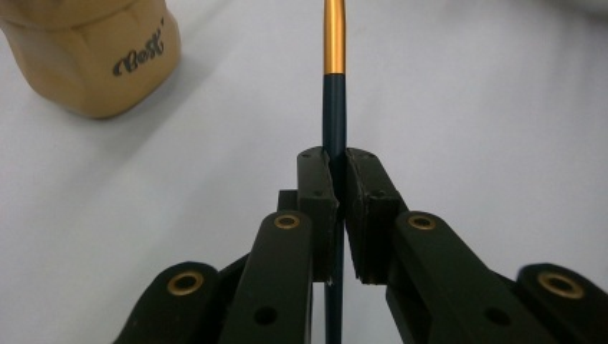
the pot at (x=92, y=55) observed depth - 14.3 cm
the pot at (x=92, y=55) → the spot at (x=374, y=128) length - 15.7 cm
the spot at (x=374, y=128) distance from viewpoint - 20.1 cm
